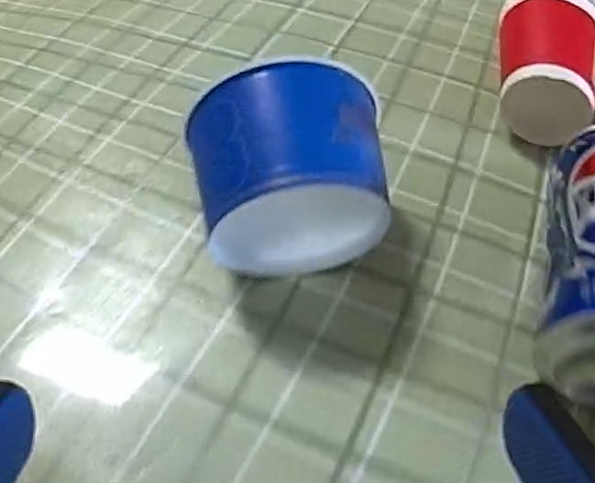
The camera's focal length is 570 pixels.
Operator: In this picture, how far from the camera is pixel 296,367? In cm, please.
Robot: approx. 20.9 cm
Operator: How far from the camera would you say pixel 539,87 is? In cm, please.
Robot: approx. 25.7 cm
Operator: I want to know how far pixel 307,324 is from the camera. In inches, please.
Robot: approx. 8.7 in
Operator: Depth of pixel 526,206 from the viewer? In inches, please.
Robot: approx. 10.3 in
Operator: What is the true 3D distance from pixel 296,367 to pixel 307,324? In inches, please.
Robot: approx. 0.8 in
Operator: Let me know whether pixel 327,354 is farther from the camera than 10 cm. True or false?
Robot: true
